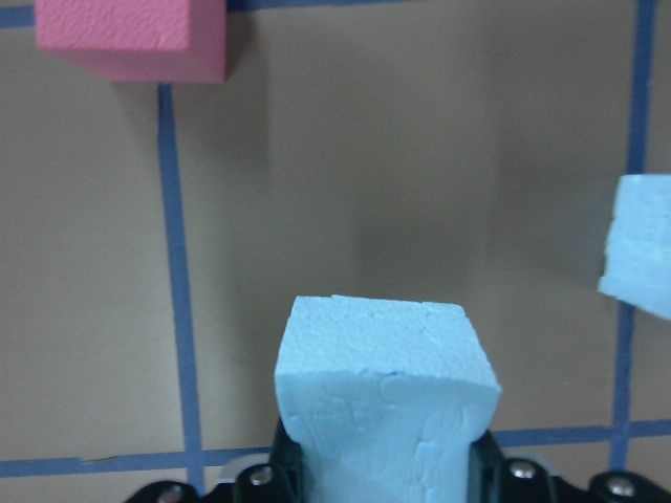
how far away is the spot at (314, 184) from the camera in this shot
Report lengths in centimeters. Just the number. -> 25.2
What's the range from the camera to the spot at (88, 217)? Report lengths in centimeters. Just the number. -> 25.4
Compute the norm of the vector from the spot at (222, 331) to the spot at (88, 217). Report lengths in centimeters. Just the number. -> 9.2
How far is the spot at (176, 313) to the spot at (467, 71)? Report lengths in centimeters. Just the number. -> 19.6
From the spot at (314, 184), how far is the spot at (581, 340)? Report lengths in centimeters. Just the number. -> 16.7
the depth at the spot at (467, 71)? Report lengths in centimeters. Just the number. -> 24.4
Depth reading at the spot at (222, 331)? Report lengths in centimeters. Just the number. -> 26.3
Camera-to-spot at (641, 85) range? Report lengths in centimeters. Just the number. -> 24.5
